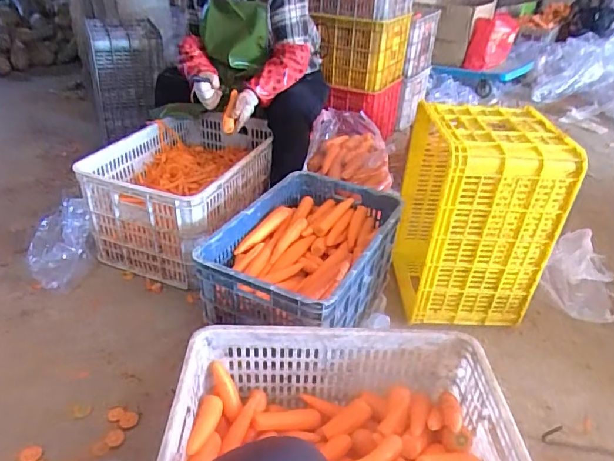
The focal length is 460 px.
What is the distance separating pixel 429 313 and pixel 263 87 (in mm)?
862

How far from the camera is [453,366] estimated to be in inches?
35.59

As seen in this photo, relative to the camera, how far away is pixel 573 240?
1.559 m

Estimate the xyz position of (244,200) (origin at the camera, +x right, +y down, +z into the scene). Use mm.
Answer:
(-203, -96, 1491)

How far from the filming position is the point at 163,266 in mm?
1352

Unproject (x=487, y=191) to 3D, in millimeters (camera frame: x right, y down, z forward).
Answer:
(404, -87, 1040)

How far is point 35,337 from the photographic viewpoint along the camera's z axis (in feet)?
3.898

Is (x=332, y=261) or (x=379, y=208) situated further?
(x=379, y=208)

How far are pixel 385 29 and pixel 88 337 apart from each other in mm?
1562

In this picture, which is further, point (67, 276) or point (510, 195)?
point (67, 276)

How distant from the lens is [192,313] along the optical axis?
126.9 cm

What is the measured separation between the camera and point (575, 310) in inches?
53.91

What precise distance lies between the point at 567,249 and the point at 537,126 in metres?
0.532

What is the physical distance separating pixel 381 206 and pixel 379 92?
2.803 feet

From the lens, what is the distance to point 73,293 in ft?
4.422

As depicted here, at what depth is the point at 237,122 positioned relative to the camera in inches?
59.93

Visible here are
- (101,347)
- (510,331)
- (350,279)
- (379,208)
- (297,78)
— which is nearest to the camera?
(350,279)

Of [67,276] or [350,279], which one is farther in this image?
[67,276]

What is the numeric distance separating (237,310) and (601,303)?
42.86 inches

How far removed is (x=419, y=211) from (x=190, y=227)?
70.8 cm

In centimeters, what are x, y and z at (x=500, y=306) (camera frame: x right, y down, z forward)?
(51.4, 20.2, 123.7)

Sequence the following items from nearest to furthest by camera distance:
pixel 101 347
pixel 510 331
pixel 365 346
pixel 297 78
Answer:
pixel 365 346
pixel 101 347
pixel 510 331
pixel 297 78

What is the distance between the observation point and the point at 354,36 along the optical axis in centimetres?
195.8
